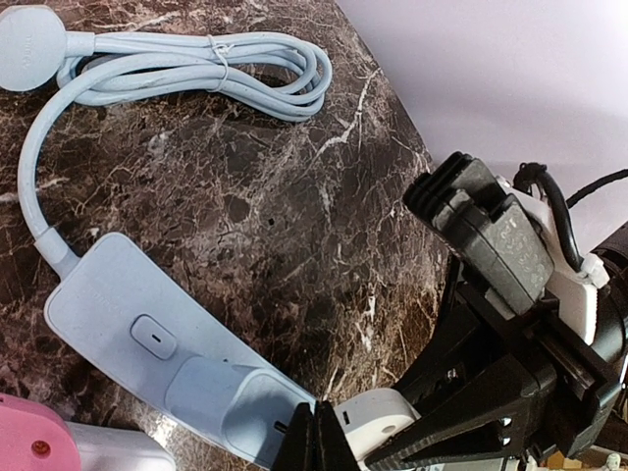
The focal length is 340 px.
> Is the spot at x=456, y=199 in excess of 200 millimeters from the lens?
no
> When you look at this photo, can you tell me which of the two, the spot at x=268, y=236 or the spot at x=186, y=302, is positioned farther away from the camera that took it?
The spot at x=268, y=236 sits farther back.
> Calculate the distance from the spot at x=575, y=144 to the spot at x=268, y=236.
It's about 476 millimeters.
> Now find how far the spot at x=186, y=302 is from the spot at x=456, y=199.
That's roughly 101 millimeters.
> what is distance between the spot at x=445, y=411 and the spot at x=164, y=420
~121 millimeters
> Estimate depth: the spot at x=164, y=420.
About 129 millimeters.
